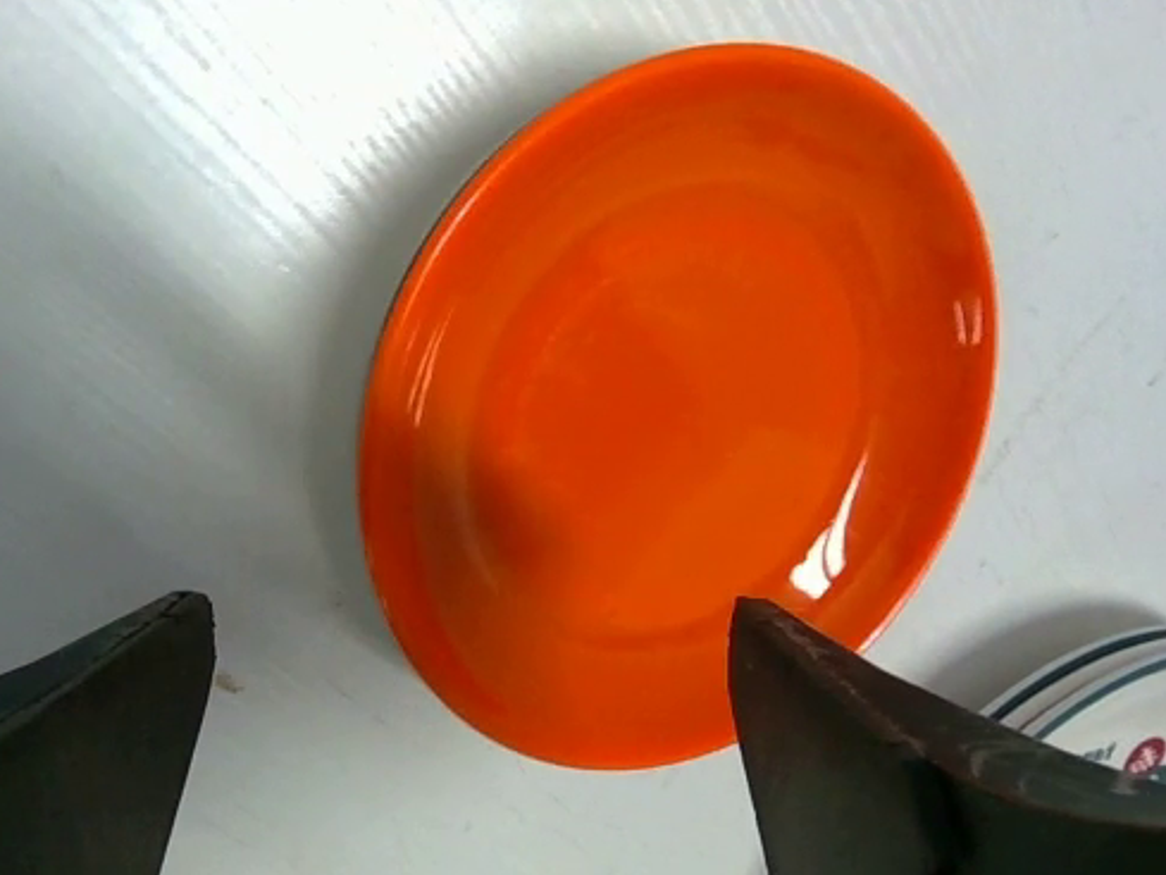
width of the plain red-orange plate at 685,365 in scene - 14.6 centimeters
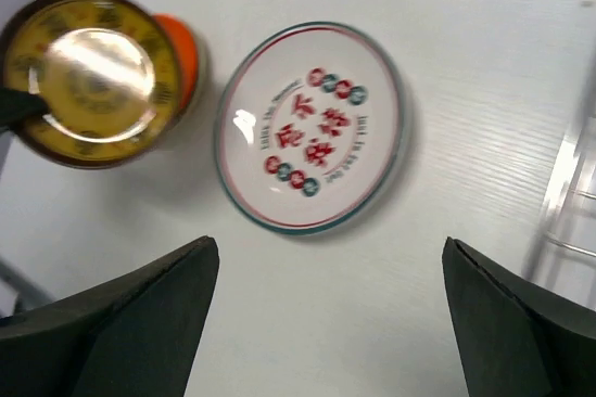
width of the cream plate at 309,125 in scene - 19.6 centimeters
